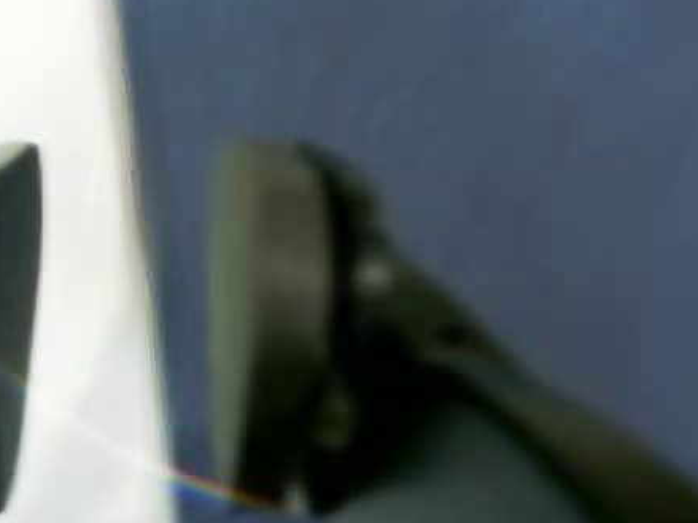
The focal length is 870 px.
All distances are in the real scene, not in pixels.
Based on this photo, what's the distance between the point at (129, 387) and the point at (70, 78)? around 0.080 meters
How far back from the lens is the point at (37, 102)? around 0.205 meters
Who is nearer to the camera, the point at (70, 78) or the point at (476, 75)? the point at (70, 78)
How much is the distance from the point at (205, 153) to the point at (21, 40)? around 0.055 meters
I'd like the distance from the camera to the point at (129, 387). around 0.214 meters
distance from camera to the point at (205, 153)? around 0.223 meters
Depth estimate for the point at (21, 40), please. around 0.203 meters
